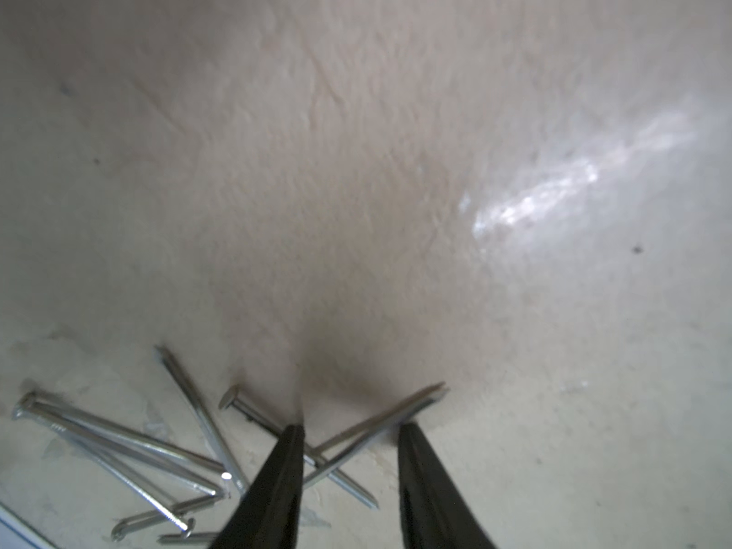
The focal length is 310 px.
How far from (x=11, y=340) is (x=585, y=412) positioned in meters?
0.165

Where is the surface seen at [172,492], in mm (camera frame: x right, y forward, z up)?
(-82, 129, -86)

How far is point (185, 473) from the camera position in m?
0.119

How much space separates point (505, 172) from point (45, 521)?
258 mm

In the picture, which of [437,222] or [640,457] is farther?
[640,457]

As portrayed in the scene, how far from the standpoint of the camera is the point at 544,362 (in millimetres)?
77

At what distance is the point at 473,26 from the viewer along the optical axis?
45 millimetres

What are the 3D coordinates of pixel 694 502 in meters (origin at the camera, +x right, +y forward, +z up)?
(0.104, 0.103, -0.068)

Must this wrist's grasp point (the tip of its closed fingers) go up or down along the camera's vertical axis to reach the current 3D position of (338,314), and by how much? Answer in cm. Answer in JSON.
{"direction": "up", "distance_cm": 3.9}

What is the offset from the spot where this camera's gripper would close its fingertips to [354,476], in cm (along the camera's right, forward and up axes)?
(-0.1, 1.4, -1.9)

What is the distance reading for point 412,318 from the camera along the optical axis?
0.239ft

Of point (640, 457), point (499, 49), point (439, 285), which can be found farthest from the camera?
point (640, 457)

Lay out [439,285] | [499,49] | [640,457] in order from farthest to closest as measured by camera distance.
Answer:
[640,457], [439,285], [499,49]

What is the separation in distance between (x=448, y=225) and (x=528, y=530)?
124 millimetres

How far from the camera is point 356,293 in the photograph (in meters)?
0.070

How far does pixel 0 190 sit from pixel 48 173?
0.014m

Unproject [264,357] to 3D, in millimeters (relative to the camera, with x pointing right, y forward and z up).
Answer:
(-28, 83, -21)

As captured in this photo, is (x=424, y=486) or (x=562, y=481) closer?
(x=424, y=486)

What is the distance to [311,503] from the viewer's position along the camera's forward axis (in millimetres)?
123

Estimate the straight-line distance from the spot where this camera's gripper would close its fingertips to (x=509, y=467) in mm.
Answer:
49

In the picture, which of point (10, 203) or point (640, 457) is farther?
point (640, 457)

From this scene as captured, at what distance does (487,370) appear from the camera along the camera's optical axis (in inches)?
3.13

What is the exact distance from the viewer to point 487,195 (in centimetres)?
5.7

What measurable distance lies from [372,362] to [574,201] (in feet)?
0.183

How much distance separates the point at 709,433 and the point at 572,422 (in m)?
0.035

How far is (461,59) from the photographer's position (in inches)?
1.86

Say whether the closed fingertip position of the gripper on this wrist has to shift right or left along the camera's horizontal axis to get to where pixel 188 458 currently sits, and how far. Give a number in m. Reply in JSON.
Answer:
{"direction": "left", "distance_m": 0.062}
